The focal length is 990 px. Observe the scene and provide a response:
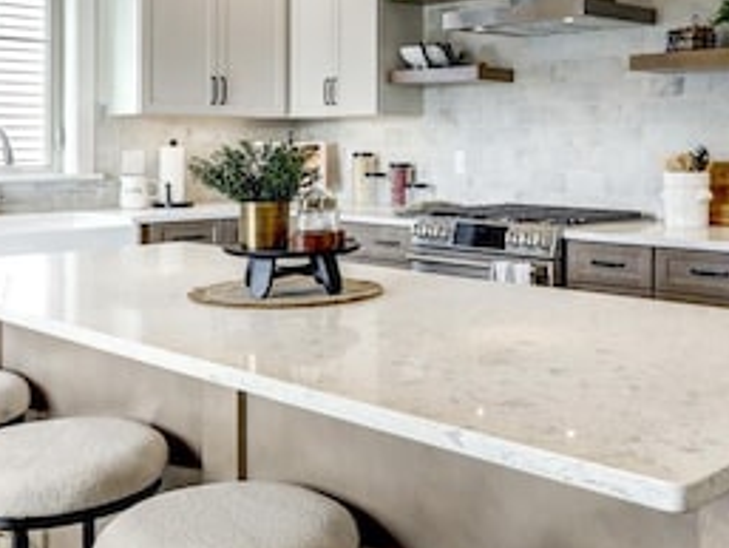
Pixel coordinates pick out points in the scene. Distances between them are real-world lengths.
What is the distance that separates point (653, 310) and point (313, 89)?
11.8 ft

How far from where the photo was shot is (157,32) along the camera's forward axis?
16.2 feet

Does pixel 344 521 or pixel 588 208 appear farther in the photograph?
pixel 588 208

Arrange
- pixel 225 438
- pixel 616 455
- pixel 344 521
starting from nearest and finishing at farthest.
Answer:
pixel 616 455
pixel 344 521
pixel 225 438

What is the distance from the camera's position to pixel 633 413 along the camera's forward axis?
49.3 inches

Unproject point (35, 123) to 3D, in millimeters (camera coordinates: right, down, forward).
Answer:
(-1612, -767, 5140)

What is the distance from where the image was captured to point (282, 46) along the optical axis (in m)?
5.42

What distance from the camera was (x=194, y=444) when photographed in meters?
2.25

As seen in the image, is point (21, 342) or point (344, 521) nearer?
point (344, 521)

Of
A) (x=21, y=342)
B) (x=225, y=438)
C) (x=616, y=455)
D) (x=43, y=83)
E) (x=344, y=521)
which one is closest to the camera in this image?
(x=616, y=455)

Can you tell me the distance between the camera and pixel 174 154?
205 inches

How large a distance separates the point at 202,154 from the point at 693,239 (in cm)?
304

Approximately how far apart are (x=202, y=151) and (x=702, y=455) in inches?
185

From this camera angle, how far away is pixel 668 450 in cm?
109

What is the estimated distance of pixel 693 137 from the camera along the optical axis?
13.1ft

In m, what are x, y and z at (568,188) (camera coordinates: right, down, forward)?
(0.95, -0.39, 4.50)

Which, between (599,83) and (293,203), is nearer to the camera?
(293,203)

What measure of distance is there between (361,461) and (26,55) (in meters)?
3.89

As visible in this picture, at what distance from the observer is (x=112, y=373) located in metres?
2.49

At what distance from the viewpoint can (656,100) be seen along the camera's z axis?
4089 mm

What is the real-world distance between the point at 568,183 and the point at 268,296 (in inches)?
105

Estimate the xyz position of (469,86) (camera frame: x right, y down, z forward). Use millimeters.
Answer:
(533, -946, 4900)

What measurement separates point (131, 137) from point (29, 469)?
11.6 ft
